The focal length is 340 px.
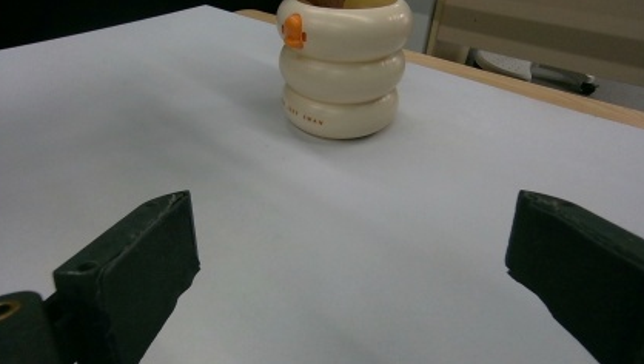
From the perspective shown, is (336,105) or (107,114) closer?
(336,105)

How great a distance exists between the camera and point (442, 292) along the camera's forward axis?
17.7cm

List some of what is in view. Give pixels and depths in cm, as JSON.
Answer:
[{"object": "cup", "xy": [345, 67], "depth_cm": 23.8}]

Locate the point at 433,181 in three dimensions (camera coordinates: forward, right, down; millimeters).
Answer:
(246, 82, -1)

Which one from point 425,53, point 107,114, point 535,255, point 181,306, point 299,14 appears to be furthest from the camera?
point 425,53

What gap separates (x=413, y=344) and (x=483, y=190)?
131 mm

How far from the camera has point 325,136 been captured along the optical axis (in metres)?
0.27

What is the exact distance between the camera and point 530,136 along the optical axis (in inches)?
11.62

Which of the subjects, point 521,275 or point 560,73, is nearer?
point 521,275

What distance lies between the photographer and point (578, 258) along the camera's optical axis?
74 millimetres

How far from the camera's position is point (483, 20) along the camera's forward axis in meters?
1.25

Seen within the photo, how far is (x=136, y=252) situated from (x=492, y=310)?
0.17 m

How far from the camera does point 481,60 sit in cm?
177.7

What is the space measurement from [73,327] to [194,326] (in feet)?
0.37

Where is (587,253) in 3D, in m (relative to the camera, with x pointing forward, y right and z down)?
(0.072, 0.057, 0.015)

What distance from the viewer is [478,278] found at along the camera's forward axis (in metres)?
0.18

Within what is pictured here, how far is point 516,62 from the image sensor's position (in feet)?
5.70

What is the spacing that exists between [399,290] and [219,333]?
9.3 cm
